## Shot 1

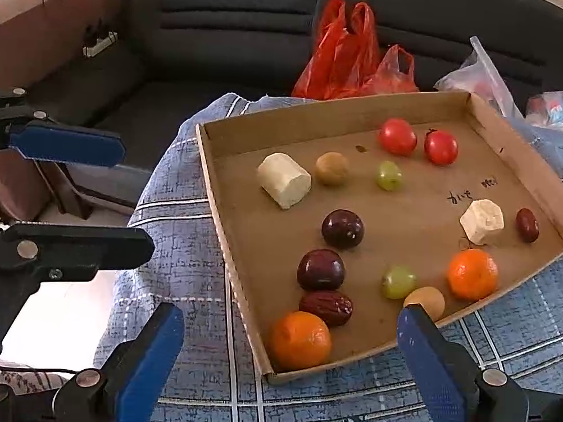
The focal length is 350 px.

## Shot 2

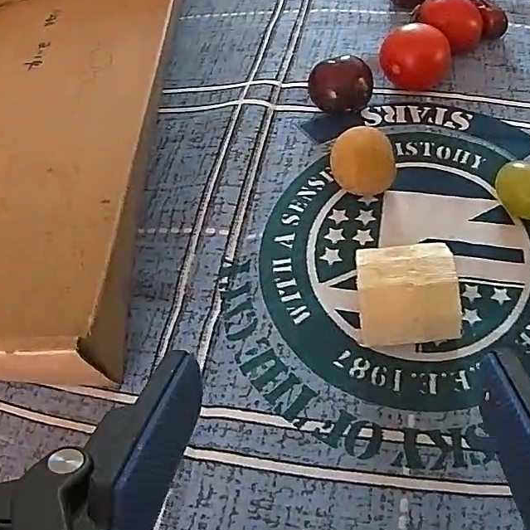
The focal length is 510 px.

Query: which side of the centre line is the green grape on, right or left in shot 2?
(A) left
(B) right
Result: B
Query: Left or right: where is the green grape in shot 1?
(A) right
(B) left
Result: A
